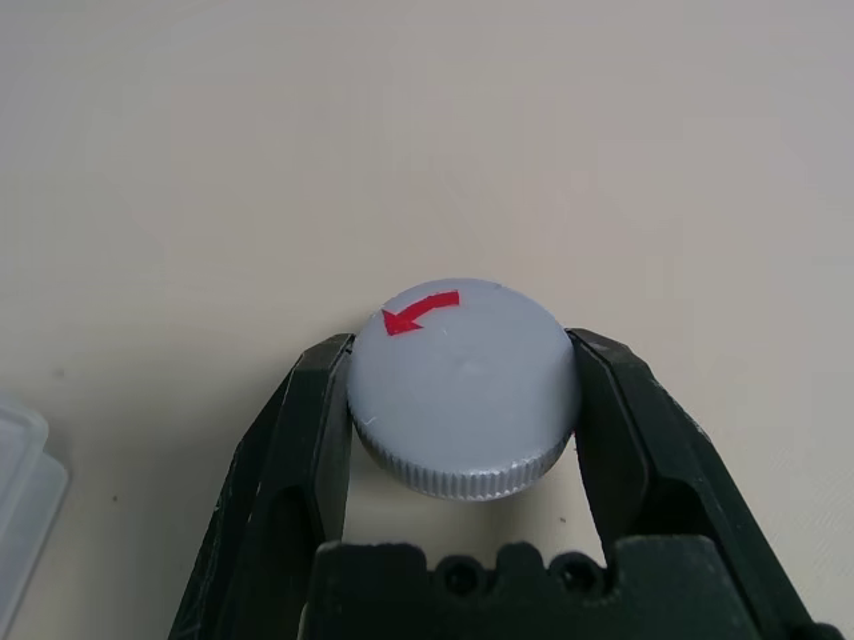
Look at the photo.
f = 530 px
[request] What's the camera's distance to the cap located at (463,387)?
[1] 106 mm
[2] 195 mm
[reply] [1] 106 mm
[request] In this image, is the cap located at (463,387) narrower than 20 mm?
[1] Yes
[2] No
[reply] [2] No
